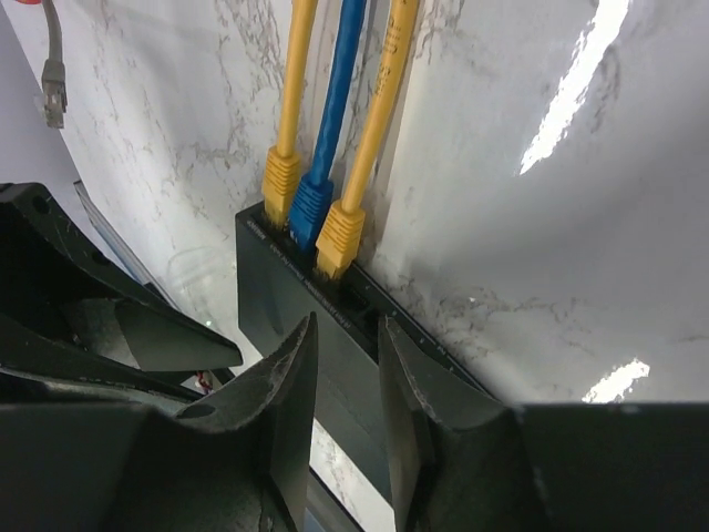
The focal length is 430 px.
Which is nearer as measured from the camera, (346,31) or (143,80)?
(346,31)

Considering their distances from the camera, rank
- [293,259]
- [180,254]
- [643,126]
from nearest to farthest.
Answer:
[643,126], [293,259], [180,254]

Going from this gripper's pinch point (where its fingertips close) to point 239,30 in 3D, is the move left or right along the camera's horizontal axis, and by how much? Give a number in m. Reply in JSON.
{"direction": "left", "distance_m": 0.039}

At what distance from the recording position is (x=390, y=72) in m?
0.107

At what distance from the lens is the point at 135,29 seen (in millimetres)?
222

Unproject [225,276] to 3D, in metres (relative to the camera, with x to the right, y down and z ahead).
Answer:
(-0.092, 0.007, 0.313)

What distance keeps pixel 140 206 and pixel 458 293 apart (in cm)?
35.8

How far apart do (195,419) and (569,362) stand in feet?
0.331

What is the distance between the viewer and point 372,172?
14.2 cm

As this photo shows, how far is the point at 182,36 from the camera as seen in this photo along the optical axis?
7.47 inches

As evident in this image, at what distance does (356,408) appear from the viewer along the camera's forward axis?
185 millimetres

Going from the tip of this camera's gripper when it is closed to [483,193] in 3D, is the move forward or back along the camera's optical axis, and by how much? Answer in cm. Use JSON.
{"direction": "back", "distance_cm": 3.4}

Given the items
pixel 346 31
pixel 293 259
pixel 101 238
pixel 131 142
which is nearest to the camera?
pixel 346 31

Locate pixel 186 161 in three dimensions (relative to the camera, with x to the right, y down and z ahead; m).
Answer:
(-0.100, -0.064, 0.259)

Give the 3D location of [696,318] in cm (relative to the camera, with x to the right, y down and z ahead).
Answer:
(7.3, 1.1, 9.0)

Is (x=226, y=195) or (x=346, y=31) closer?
(x=346, y=31)

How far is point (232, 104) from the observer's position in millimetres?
188

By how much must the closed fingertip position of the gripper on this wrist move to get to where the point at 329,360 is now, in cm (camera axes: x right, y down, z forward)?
(-0.8, 1.8, 3.1)

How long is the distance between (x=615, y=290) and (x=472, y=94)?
57 millimetres

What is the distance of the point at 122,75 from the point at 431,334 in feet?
0.819

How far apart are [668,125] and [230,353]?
0.640 ft

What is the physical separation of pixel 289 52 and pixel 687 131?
0.098m

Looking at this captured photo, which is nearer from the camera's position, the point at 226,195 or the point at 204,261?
the point at 226,195

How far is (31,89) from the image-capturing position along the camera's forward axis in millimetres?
516

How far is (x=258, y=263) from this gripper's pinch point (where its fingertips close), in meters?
0.056

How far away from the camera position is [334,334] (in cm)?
16.4

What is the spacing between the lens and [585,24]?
0.079 m
